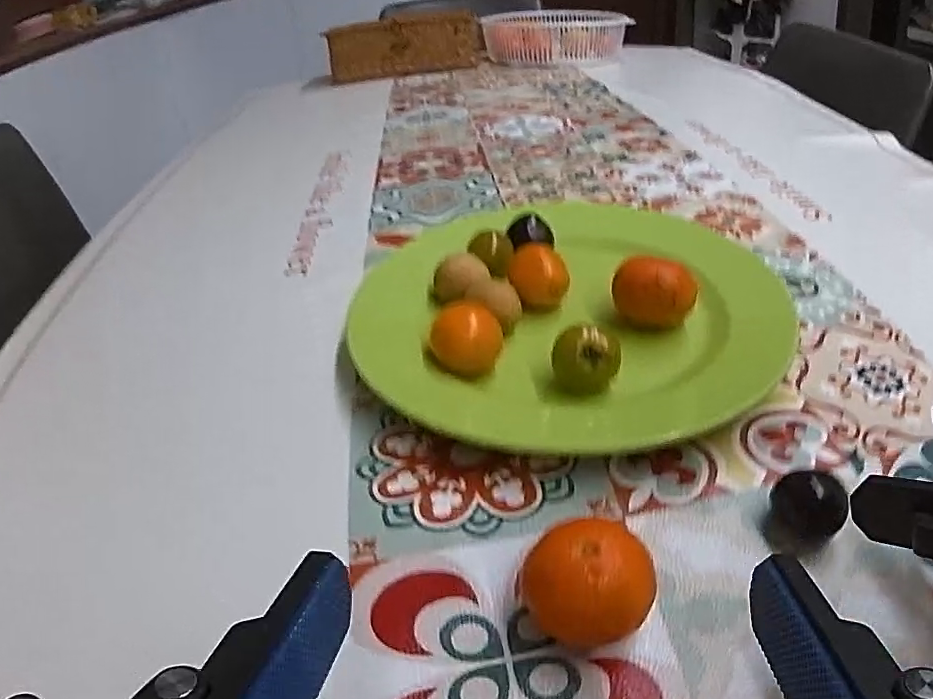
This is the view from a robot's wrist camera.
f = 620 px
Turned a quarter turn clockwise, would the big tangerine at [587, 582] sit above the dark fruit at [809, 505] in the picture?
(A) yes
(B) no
(A) yes
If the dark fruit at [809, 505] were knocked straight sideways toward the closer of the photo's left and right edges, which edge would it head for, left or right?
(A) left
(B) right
(B) right
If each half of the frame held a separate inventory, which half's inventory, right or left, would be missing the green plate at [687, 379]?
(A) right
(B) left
(B) left
